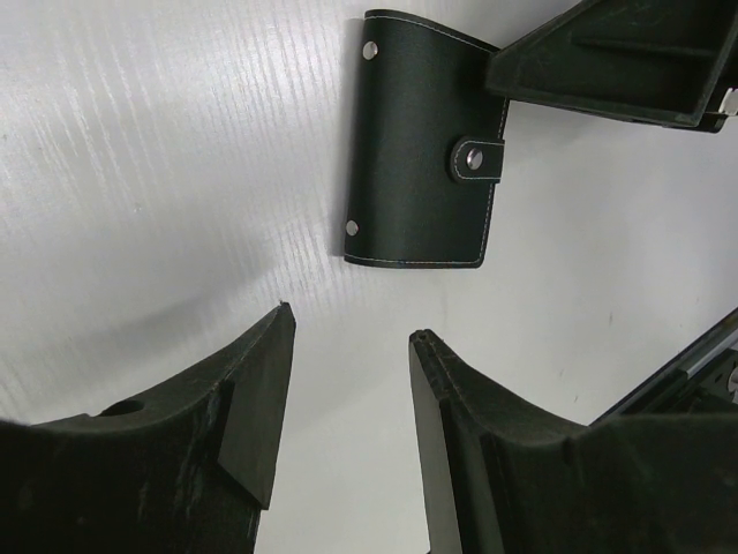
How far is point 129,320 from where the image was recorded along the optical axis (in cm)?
17.0

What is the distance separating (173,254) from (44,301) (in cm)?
4.5

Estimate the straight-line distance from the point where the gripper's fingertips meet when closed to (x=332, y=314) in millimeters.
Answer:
67

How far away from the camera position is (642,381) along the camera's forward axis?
1.304 ft

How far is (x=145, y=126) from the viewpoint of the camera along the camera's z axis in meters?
0.159

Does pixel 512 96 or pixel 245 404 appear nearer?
pixel 245 404

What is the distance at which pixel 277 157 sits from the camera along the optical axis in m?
0.185

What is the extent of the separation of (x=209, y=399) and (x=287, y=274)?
11.7cm

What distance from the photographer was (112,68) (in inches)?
5.90

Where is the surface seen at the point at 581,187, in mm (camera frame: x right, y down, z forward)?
(136, -62, 291)

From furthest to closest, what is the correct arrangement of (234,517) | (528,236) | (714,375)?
(714,375) → (528,236) → (234,517)

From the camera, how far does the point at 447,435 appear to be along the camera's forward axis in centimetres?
8.0

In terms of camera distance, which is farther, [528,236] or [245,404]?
[528,236]

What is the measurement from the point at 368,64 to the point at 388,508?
237 millimetres

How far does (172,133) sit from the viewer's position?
0.163m

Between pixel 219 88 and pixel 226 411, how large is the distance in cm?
13.2

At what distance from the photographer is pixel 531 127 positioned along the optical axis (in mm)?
256

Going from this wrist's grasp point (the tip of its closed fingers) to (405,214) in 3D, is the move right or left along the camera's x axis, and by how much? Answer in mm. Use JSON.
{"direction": "right", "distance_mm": 21}

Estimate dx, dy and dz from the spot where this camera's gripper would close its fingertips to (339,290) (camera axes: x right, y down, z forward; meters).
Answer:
(-0.009, -0.015, 0.065)

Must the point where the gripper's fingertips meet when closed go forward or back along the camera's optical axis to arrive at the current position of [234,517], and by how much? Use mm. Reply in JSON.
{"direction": "back", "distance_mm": 63}

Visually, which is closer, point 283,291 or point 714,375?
point 283,291

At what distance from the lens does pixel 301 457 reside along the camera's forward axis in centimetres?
22.5

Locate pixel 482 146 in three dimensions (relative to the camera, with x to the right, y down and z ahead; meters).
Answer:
(0.052, -0.064, 0.210)

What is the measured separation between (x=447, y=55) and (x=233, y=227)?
0.116 meters

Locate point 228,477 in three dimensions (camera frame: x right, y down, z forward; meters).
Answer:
(-0.026, 0.036, 0.083)

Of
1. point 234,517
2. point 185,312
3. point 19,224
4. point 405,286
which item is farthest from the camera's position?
point 405,286

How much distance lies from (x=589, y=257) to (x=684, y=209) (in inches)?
4.95
